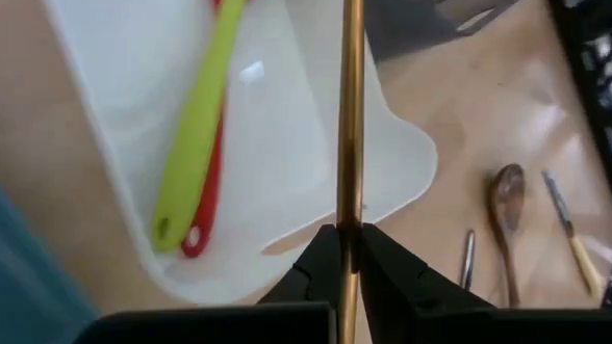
Compute the depth of the red spatula at (212, 175) in camera coordinates. Report lengths in cm.
approximately 17.9 centimetres
If I'm looking through this camera, how far away is the green spatula at (195, 123) (cm)?
approximately 16.2 centimetres
Could you estimate how far the gold spoon at (349, 112) is from the camera (cm)?
approximately 10.1 centimetres
distance from camera to the spot at pixel (313, 189) (cm)?
approximately 22.3 centimetres
